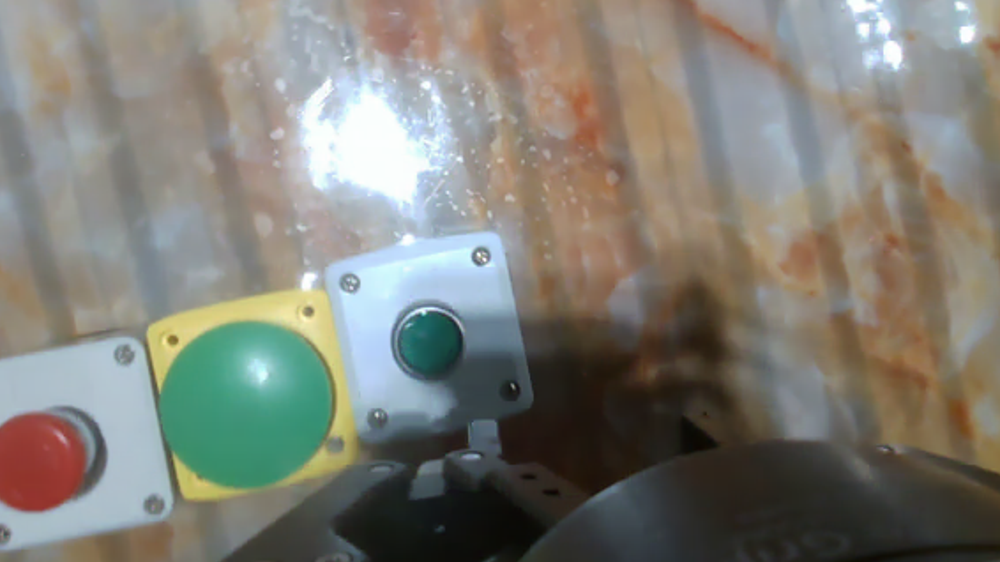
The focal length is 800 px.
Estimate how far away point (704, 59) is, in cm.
38.4
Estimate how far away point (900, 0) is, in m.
0.389
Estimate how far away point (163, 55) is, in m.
0.369
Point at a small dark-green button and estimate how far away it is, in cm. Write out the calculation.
Position in the image: (428, 336)
Endpoints: (428, 308), (428, 379)
Span in pixels = 379 − 308 = 71 px
True span ≈ 2.6 cm
Depth = focal length × true span ÷ span in pixels = 800 × 2.6 ÷ 71 = 29.3 cm
